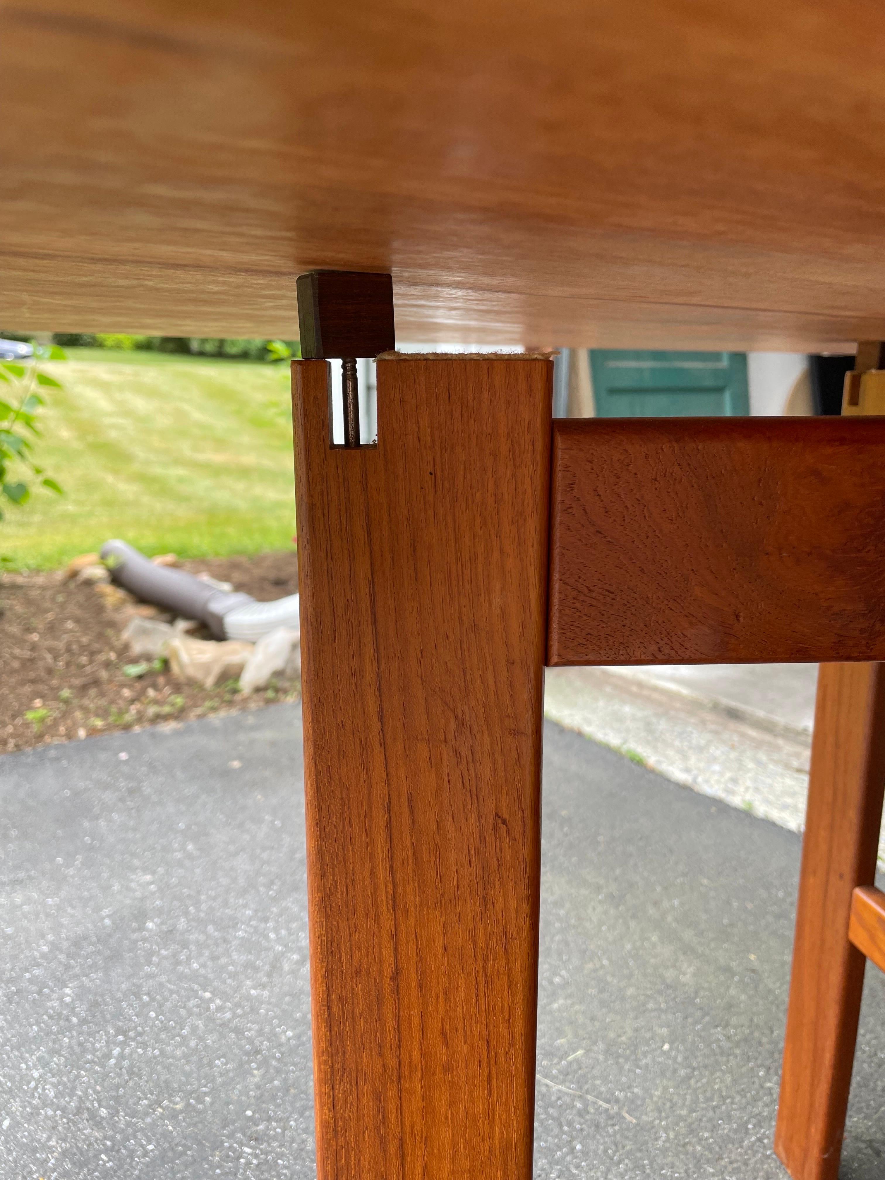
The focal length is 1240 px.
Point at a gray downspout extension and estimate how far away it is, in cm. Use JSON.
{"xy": [171, 588], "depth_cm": 354.0}
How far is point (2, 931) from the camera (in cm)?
222.0
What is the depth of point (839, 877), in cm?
173.6
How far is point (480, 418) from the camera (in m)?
1.277
